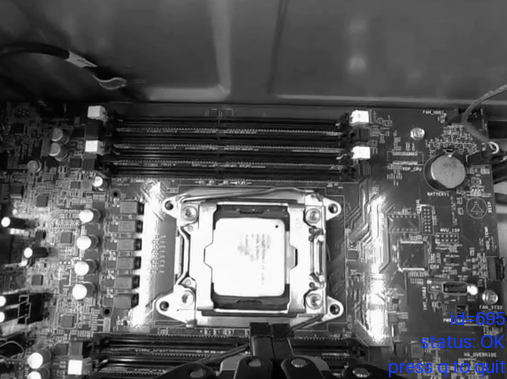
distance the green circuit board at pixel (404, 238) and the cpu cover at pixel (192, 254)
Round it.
0.12 m

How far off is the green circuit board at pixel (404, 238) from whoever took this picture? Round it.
0.20 m

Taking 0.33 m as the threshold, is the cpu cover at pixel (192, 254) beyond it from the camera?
no

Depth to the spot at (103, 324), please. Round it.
0.19 m

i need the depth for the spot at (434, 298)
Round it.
0.20 m

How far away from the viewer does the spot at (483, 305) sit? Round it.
0.20 m

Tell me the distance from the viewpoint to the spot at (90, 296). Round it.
0.19 m

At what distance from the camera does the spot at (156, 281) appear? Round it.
0.19 m

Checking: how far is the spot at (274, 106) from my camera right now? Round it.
0.21 m

